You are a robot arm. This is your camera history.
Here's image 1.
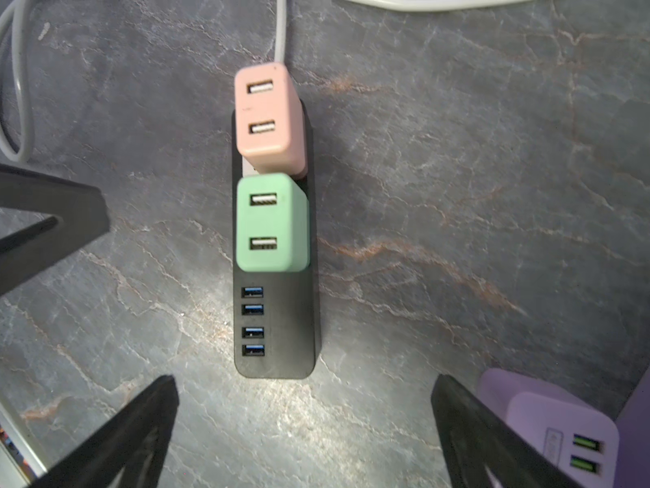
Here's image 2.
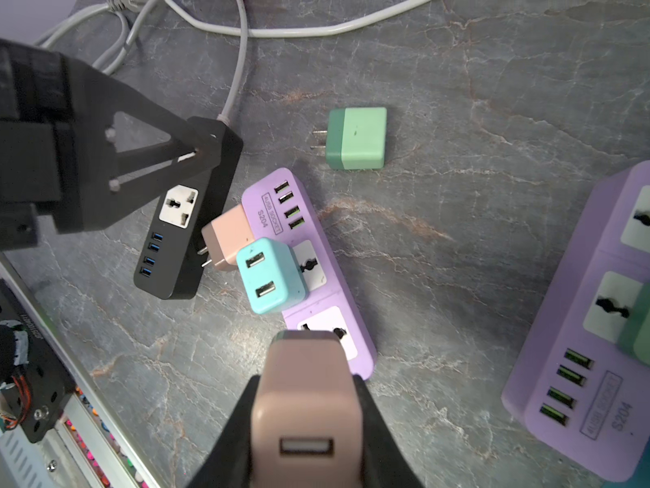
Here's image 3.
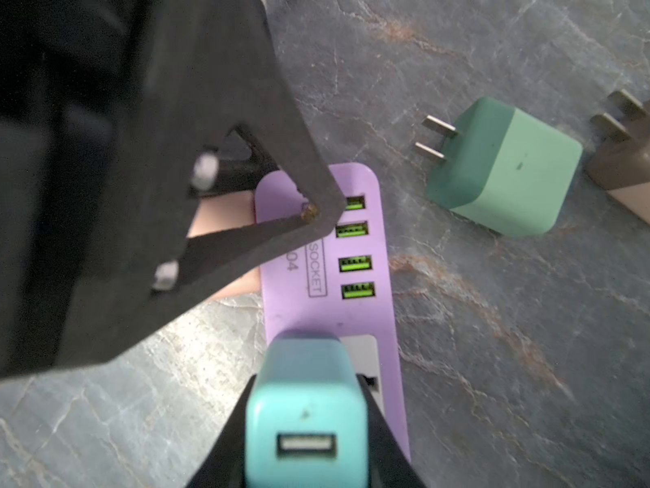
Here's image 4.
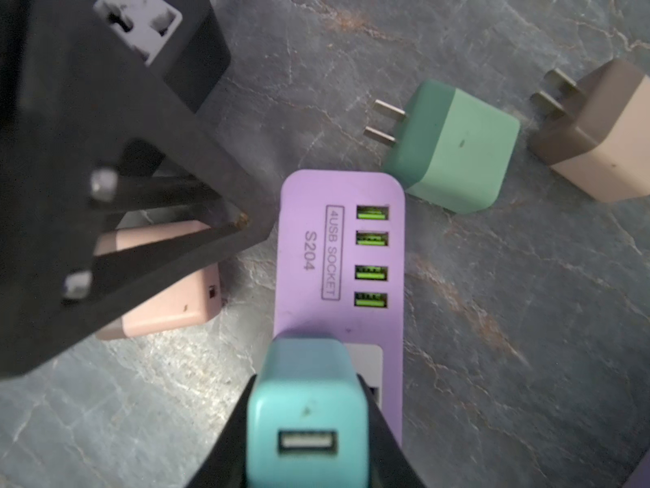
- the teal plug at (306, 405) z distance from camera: 6.3 cm
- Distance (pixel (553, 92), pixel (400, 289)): 13.8 cm
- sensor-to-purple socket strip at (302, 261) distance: 10.5 cm
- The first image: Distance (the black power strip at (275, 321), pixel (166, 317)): 9.7 cm
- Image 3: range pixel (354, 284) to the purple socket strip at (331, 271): 1.0 cm
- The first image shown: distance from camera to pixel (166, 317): 19.7 cm
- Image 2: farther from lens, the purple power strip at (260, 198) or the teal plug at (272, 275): the purple power strip
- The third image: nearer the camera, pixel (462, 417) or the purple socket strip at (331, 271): the purple socket strip at (331, 271)
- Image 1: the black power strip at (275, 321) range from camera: 16.0 cm
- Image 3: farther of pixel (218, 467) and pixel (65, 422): pixel (65, 422)
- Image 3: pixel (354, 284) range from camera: 10.6 cm
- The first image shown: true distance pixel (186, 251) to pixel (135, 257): 4.3 cm
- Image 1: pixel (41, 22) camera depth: 22.4 cm
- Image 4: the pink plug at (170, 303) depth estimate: 10.5 cm
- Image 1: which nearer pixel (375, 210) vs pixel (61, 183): pixel (61, 183)
